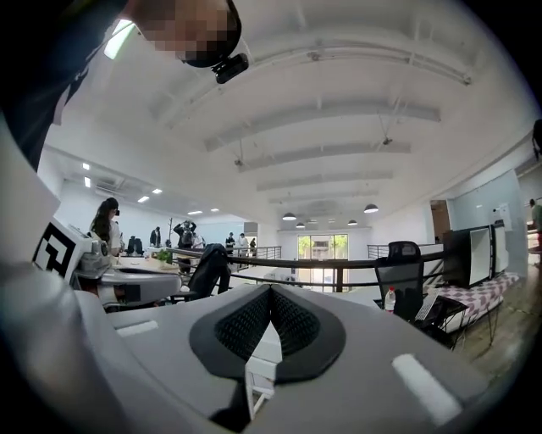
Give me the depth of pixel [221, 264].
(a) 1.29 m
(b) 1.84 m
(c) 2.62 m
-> a
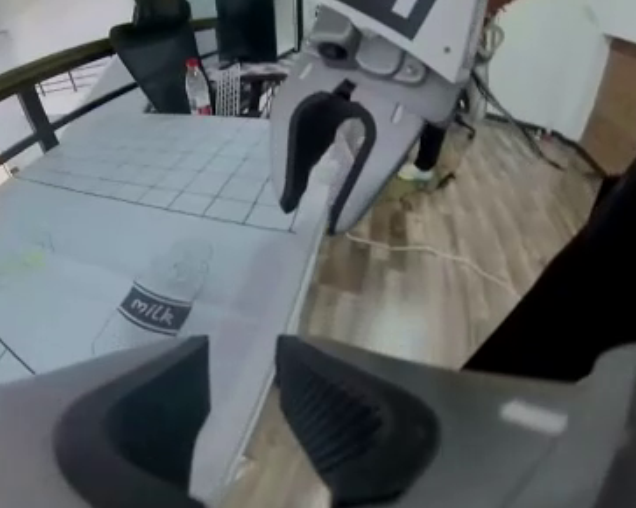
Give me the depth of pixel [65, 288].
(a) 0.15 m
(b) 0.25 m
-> b
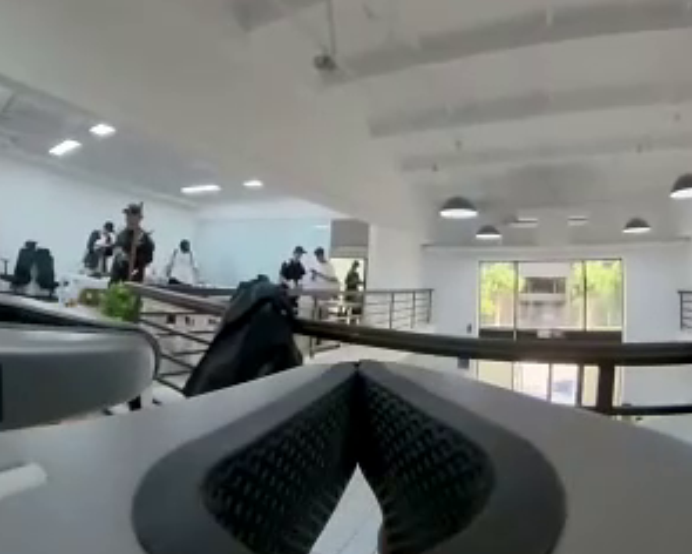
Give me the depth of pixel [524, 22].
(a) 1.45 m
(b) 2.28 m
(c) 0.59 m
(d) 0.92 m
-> b
